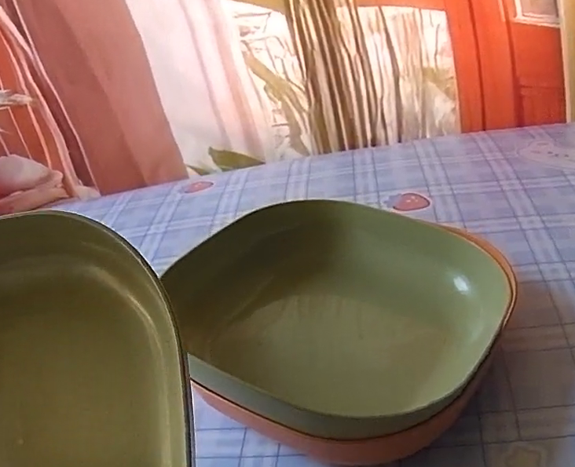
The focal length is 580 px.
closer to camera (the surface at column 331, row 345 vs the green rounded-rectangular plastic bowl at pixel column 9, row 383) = green rounded-rectangular plastic bowl at pixel column 9, row 383
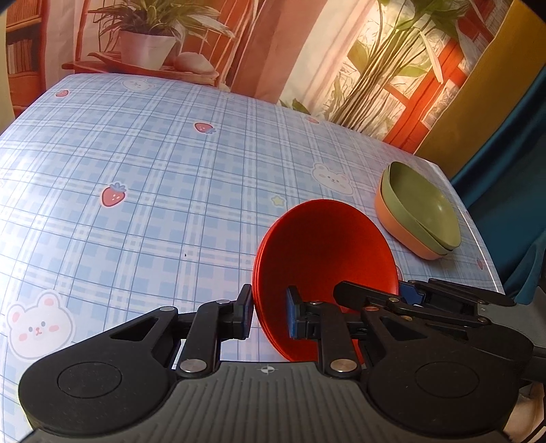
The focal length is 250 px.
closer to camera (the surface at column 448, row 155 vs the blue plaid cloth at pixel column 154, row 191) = blue plaid cloth at pixel column 154, row 191
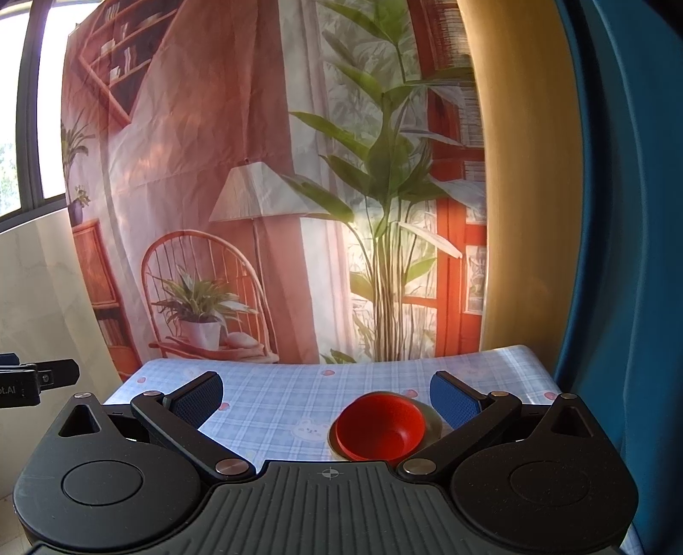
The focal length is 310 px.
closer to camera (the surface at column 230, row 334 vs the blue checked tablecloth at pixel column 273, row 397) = blue checked tablecloth at pixel column 273, row 397
